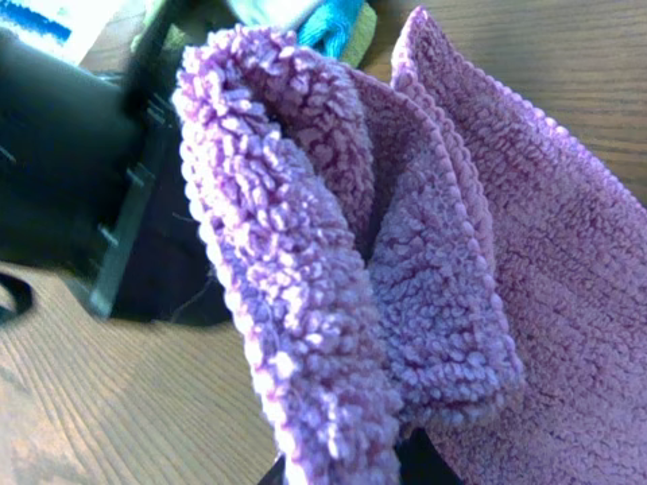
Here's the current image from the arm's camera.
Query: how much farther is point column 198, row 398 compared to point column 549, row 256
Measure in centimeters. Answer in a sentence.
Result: Depth difference is 13.1 cm.
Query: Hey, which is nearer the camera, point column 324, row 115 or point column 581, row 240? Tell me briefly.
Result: Point column 324, row 115, by the look of it.
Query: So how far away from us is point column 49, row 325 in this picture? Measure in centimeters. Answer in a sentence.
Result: I'd estimate 41.3 cm.
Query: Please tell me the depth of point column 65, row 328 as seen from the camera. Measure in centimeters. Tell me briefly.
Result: Somewhere near 39.3 cm.
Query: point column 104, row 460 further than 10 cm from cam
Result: Yes
